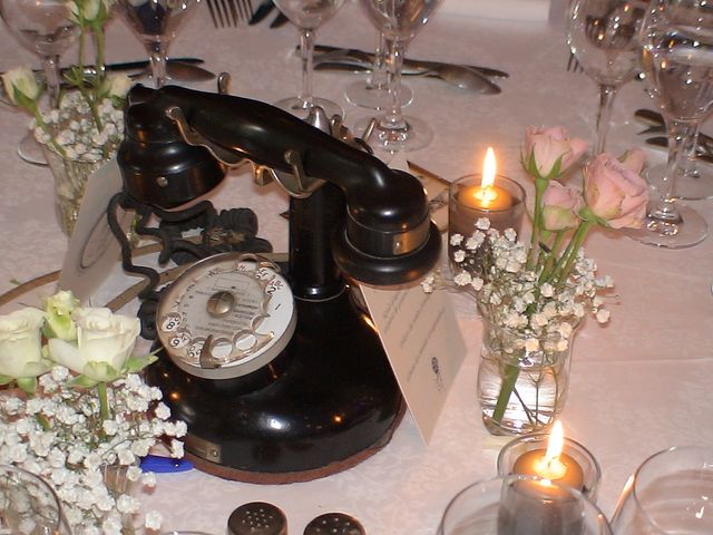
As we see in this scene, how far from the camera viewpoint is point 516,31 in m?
1.64

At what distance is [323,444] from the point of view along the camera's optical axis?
0.88 metres

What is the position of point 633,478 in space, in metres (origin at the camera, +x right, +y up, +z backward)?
(0.17, -0.13, -0.67)

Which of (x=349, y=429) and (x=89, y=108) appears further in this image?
(x=89, y=108)

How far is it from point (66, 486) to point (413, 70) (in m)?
1.00

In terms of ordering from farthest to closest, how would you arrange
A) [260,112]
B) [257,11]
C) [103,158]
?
[257,11]
[103,158]
[260,112]

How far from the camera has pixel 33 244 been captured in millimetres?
1177

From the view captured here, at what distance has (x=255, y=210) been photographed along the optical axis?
1.24m

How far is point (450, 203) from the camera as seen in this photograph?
3.59 feet

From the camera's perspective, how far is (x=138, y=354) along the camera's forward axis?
3.38 ft

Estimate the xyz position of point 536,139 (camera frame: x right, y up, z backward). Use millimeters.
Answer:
(139, 98, -847)

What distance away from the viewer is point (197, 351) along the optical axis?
2.86ft

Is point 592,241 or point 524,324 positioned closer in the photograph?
point 524,324

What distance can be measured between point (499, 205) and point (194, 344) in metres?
0.36

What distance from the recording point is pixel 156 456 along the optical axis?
2.99 feet

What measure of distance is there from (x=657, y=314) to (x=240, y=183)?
50cm

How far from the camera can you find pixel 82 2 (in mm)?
1107

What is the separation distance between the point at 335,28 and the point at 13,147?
53 cm

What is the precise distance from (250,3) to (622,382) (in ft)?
3.08

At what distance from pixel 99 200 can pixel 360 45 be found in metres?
0.74

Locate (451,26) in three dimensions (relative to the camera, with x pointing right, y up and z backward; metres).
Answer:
(0.14, 0.36, -1.65)

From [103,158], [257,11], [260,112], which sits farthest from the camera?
[257,11]
